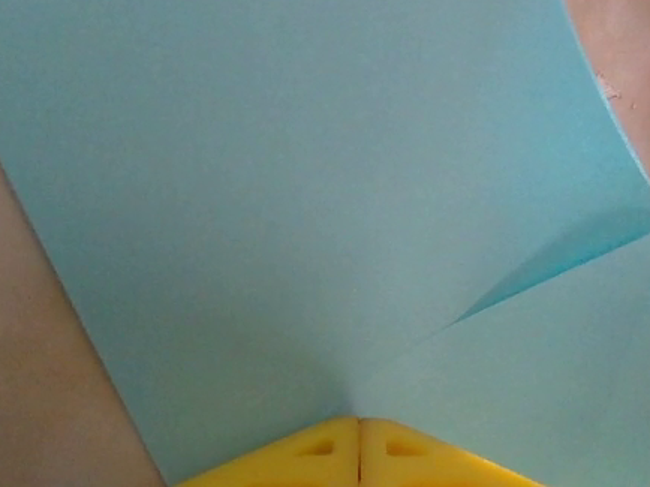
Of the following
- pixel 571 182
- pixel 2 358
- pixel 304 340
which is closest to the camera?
pixel 2 358

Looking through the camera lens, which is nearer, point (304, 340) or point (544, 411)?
point (304, 340)

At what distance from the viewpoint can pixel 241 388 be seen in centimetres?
8.2

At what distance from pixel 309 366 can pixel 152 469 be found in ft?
0.084

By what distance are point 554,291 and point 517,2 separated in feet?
0.197

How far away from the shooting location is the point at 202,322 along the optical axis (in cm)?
7.7

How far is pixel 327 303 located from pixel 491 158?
0.043 m

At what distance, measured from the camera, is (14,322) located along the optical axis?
0.064 metres

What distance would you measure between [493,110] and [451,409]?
2.20 inches

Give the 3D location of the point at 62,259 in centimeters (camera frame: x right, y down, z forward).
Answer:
(-2.9, 0.2, 6.6)

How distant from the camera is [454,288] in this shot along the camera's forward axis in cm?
10.5

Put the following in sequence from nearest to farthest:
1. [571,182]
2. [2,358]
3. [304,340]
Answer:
1. [2,358]
2. [304,340]
3. [571,182]

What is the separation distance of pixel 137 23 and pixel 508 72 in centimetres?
6.8

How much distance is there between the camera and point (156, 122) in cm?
6.9

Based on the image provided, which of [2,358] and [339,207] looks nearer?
[2,358]

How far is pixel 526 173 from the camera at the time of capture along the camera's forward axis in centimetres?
11.3

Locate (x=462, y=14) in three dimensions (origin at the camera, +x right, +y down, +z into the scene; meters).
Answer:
(0.023, -0.038, 0.097)

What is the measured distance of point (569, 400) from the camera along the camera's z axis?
0.135 metres

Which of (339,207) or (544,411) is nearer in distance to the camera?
(339,207)

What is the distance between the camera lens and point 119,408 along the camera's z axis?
0.237 ft

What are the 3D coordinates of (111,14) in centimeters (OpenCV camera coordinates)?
(-2.3, -2.5, 6.4)

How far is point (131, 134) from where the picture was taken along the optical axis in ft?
0.223

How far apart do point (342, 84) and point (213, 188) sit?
0.025m
